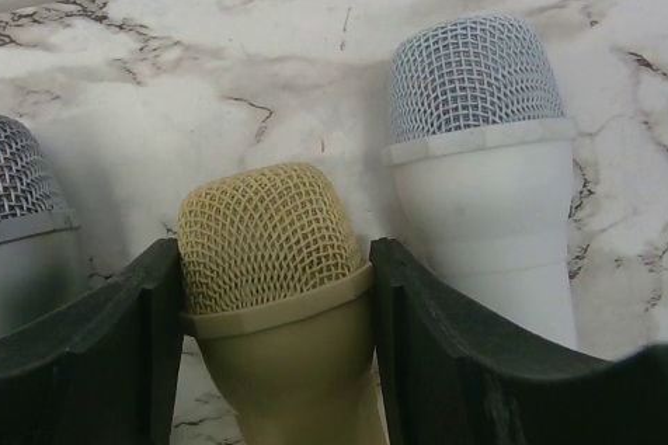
Q1. If you packed items into a bag while scanning the picture left to right, would the white microphone near <476, 121> go in after the beige microphone near <268, 228>?
A1. yes

Q2. Sorting by position in the frame with the lowest in the image listed first, which of the white microphone near <476, 121> or the beige microphone near <268, 228> comes first?
A2. the beige microphone

Q3. Which side of the frame, left or right, would you cut away to lose the beige microphone near <268, 228> while keeping the white microphone near <476, 121>?
A3. left

